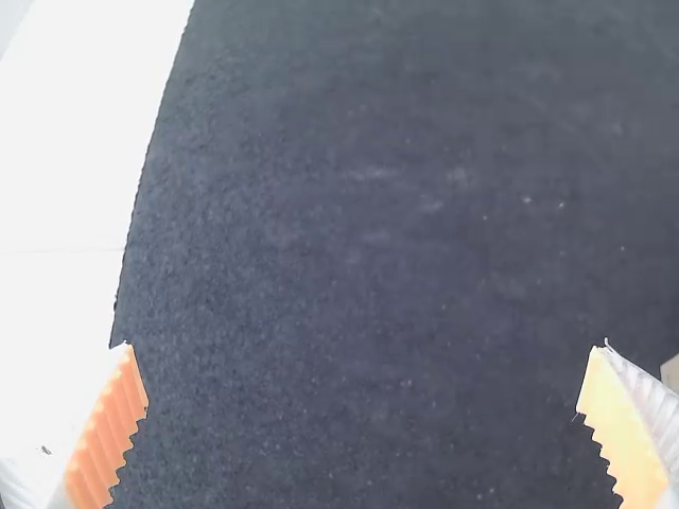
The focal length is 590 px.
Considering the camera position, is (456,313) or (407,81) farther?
(407,81)

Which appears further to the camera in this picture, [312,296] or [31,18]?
[31,18]

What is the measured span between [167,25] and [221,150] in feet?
0.640

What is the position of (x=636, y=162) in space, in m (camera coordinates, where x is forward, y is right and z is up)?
(0.421, 0.218, 0.083)

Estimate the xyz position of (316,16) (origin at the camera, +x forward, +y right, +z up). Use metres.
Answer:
(0.494, -0.045, 0.229)

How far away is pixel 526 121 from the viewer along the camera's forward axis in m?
0.437

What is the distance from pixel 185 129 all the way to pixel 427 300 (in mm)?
236

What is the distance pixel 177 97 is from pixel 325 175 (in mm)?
157

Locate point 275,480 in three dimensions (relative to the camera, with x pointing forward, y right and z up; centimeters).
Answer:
(32.8, -5.5, -13.0)

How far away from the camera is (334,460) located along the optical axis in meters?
0.334

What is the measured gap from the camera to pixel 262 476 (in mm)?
329

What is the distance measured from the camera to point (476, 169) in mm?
419

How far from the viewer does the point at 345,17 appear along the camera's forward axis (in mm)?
492

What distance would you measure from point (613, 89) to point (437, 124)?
0.172m

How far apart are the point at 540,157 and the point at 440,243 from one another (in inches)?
4.34

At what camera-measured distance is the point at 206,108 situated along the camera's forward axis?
45.0 cm

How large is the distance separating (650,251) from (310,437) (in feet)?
0.899

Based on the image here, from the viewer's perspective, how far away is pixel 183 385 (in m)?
0.353

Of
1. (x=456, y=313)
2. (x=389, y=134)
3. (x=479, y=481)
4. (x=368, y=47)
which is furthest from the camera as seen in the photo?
(x=368, y=47)

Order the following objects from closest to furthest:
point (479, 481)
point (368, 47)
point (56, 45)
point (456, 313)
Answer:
point (479, 481) < point (456, 313) < point (368, 47) < point (56, 45)

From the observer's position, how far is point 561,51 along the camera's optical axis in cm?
47.3

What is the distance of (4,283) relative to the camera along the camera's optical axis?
1.312ft

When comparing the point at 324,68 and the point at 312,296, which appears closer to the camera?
the point at 312,296
